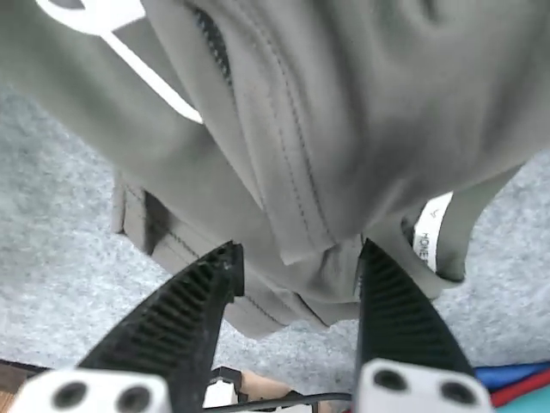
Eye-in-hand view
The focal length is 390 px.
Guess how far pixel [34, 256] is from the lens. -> Around 18.7 centimeters
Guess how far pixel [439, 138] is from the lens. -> Around 13.3 centimeters
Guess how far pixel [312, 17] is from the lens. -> Around 10.8 centimeters
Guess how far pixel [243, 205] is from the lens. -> Around 15.4 centimeters
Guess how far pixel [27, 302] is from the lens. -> Around 20.8 centimeters
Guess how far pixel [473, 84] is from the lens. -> Around 12.4 centimeters
